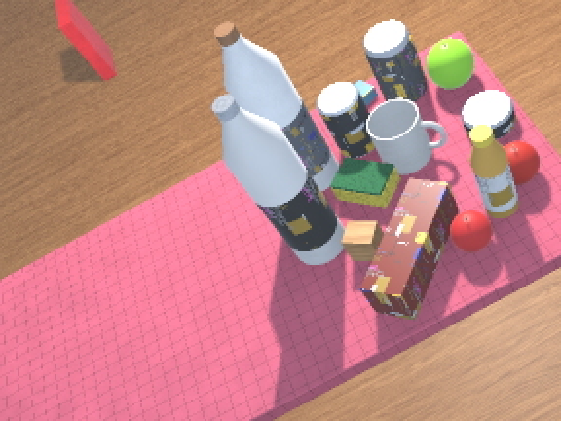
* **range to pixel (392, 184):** 1098 millimetres
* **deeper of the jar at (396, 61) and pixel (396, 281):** the jar at (396, 61)
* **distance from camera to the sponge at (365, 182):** 1097 millimetres
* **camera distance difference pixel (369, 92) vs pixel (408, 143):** 177 millimetres
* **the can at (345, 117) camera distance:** 1119 millimetres
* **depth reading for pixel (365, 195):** 1095 millimetres
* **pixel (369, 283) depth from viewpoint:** 938 millimetres
